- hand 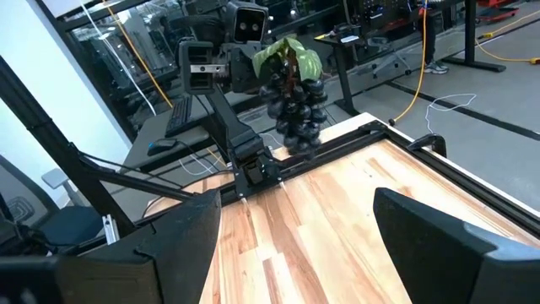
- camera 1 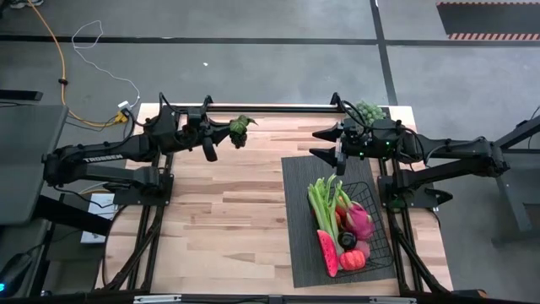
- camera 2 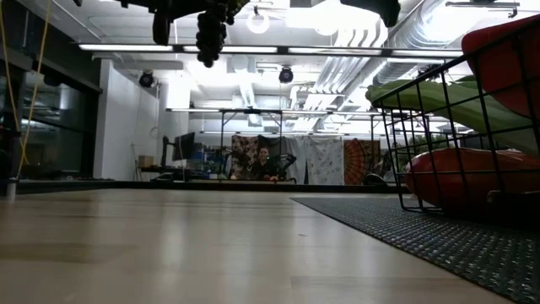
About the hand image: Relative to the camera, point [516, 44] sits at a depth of 120 inches.
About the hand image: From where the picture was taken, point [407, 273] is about 3 inches away.
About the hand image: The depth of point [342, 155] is 29 inches.
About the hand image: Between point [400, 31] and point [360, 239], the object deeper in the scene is point [400, 31].
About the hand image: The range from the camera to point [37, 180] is 66 inches.
